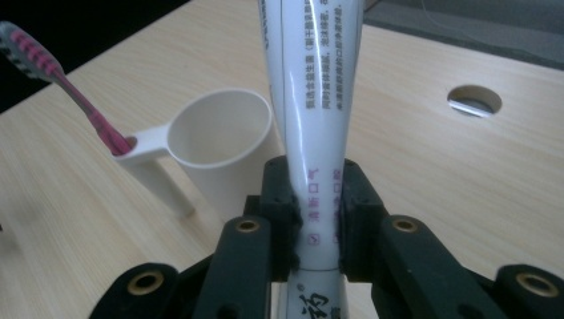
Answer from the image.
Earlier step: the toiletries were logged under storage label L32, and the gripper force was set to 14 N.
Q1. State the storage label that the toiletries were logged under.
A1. The toiletries were logged under storage label L32.

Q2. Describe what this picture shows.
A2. A black gripper holds a white toothpaste tube over a light wooden table, with a white cup holding a pink toothbrush in its handle nearby.

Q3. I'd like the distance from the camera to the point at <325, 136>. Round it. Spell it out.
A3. Eight centimetres

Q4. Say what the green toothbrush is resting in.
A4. The toothbrush is pink and white rather than green, and it rests in the hollow handle of the white cup.

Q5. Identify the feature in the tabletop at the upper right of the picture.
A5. A round hole

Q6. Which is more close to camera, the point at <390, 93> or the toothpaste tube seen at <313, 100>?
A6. The toothpaste tube seen at <313, 100>

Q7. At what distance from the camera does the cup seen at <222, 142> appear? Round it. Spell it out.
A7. Twenty-four centimetres

